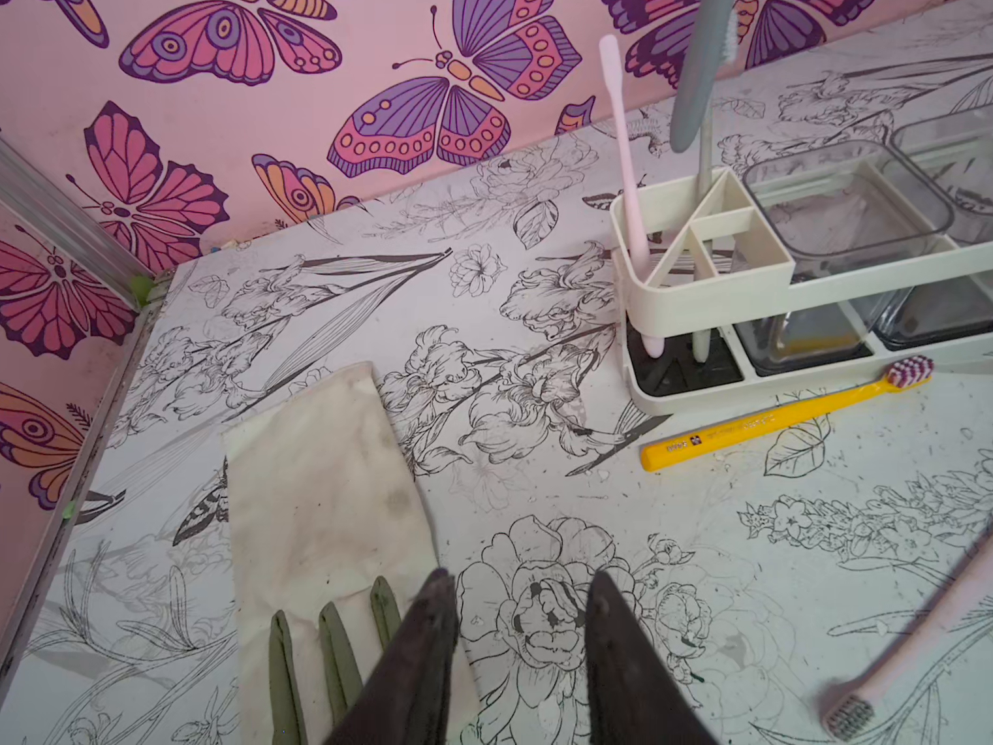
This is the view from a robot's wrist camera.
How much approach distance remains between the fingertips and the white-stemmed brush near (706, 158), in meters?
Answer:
0.205 m.
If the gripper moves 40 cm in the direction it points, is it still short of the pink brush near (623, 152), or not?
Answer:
No.
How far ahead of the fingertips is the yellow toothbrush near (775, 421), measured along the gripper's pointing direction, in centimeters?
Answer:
16.0 cm.
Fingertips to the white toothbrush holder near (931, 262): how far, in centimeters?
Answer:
24.0 cm.
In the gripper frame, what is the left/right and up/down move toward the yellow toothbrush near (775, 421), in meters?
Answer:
Right by 0.158 m, down by 0.074 m.
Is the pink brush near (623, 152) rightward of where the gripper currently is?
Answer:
Yes.
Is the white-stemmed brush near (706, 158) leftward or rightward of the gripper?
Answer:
Right.
